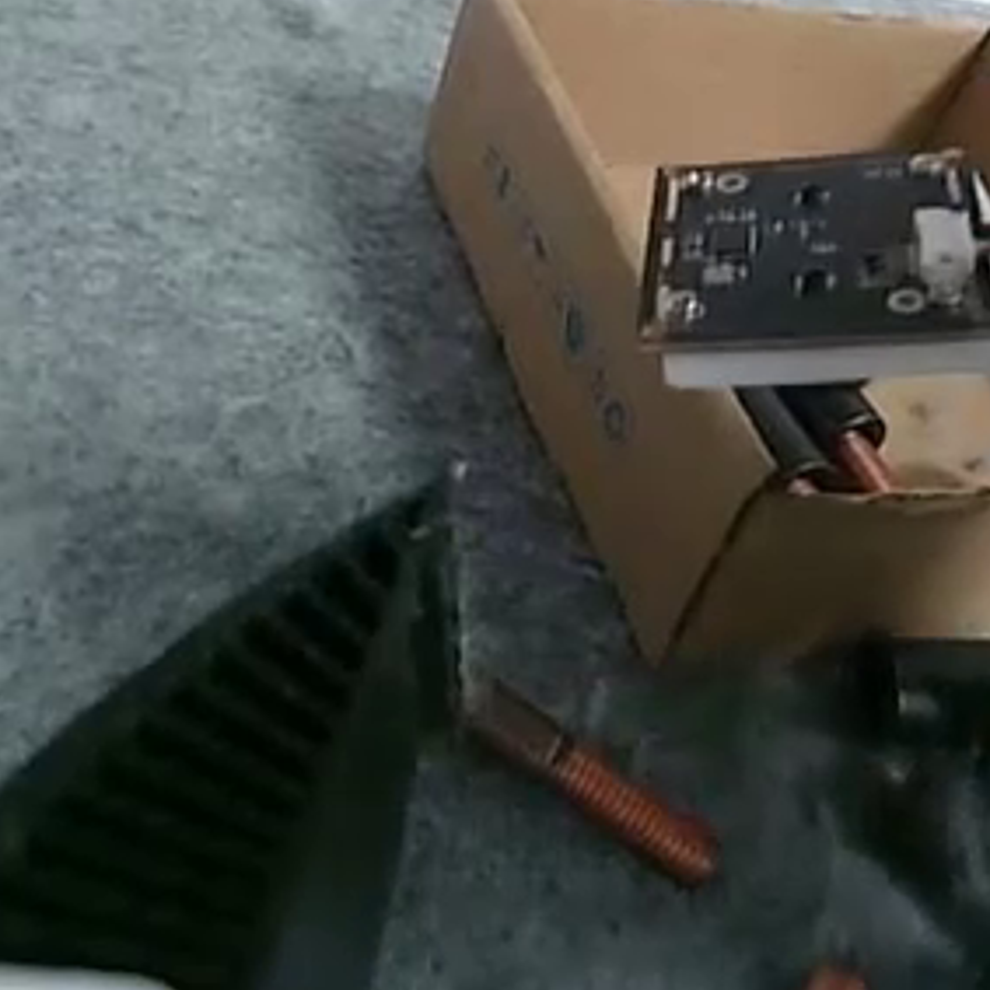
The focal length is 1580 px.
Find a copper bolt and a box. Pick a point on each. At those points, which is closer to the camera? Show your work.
Copper bolt: pixel (505, 718), depth ≈ 24.3 cm
Box: pixel (620, 71), depth ≈ 37.6 cm
Comparison: 24.3 < 37.6
Closer to the camera: copper bolt
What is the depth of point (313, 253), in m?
0.338
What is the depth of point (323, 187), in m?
0.358
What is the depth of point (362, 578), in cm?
11.7
